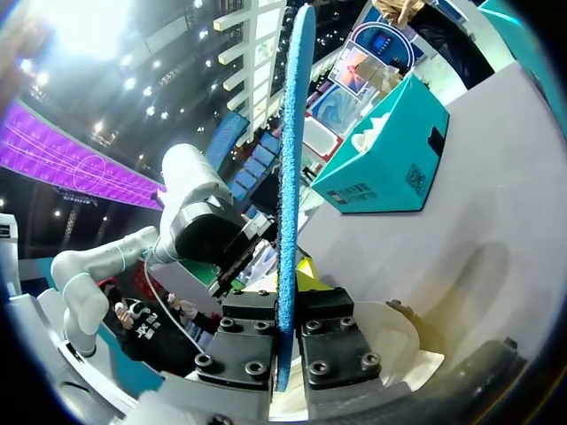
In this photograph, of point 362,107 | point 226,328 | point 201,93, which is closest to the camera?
point 226,328

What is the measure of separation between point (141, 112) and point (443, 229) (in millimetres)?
6822

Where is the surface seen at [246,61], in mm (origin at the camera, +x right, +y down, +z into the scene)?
(-1601, -5570, 5701)

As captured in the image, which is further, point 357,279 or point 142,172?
point 142,172

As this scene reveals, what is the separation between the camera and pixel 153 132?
5.003 metres

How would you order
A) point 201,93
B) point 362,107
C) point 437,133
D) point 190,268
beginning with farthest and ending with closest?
point 362,107 → point 201,93 → point 190,268 → point 437,133

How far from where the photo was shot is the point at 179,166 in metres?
0.287

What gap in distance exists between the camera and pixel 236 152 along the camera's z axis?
7.496 metres

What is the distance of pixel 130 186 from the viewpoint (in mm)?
5284

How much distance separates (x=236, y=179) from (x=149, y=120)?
424.2 centimetres

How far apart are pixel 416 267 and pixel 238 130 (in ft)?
25.737

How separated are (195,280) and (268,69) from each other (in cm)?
848.7

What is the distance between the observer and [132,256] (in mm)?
443

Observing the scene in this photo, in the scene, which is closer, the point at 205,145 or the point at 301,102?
the point at 301,102

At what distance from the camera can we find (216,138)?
7.000 m

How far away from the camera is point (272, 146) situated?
7694 mm

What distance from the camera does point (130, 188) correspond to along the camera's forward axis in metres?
5.331

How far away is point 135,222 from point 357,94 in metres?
10.087

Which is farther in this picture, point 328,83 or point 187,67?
point 328,83

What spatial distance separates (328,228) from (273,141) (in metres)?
7.632

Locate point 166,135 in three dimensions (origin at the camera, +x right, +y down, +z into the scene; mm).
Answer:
(-4426, -2516, 5541)

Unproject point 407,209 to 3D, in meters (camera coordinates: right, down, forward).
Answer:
(0.217, 0.011, 0.289)

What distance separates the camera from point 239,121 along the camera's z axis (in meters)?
7.073
